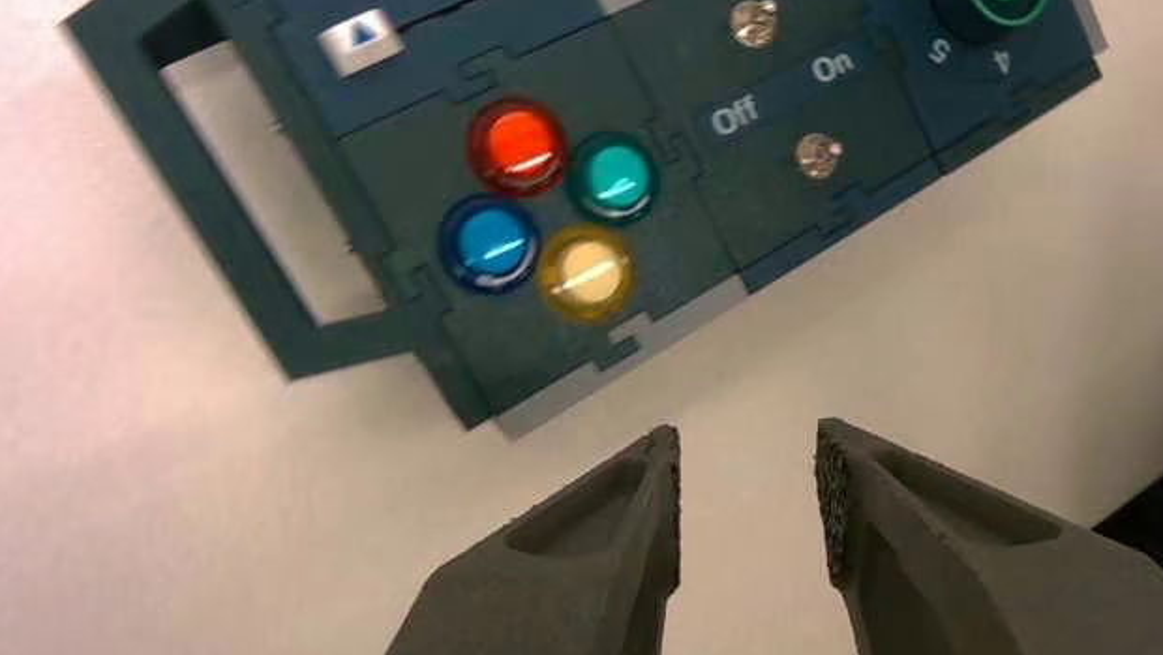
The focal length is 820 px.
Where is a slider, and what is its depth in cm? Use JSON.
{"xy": [361, 38], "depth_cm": 24.1}
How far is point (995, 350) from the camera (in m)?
0.44
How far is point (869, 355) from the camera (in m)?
0.41
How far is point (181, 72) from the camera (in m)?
0.29
